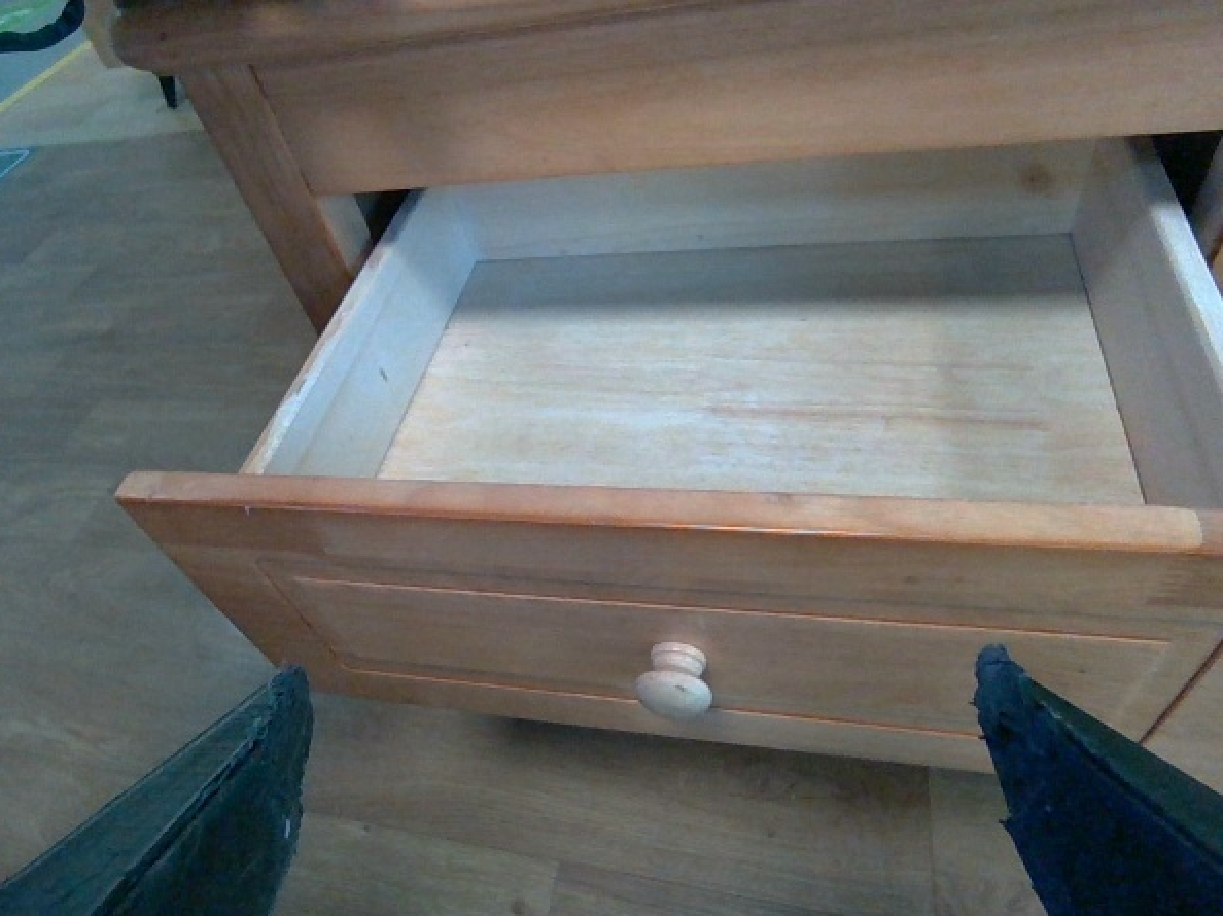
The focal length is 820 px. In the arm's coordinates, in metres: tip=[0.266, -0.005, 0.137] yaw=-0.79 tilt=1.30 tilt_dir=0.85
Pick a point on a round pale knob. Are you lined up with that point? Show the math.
Round pale knob: pixel (678, 682)
Spot straight below the gripper: below the image
Offset right in the image ≈ -0.003 m
Offset up in the image ≈ 0.083 m
Image right, in the arm's axes = (cos(yaw), sin(yaw)) = (cos(-0.79), sin(-0.79)) = (0.704, -0.710)
Image up, in the arm's axes = (-sin(yaw), cos(yaw)) = (0.710, 0.704)
Move = offset right * image right + offset up * image up = -0.003 * (0.704, -0.710) + 0.083 * (0.710, 0.704) = (0.057, 0.061) m
Goal = tip + move = (0.266, -0.005) + (0.057, 0.061) = (0.323, 0.056) m
Distance to move = sqrt(0.057^2 + 0.061^2) = 0.083 m
Lined up (within 0.02 m)? 0.083 >= 0.02, so no
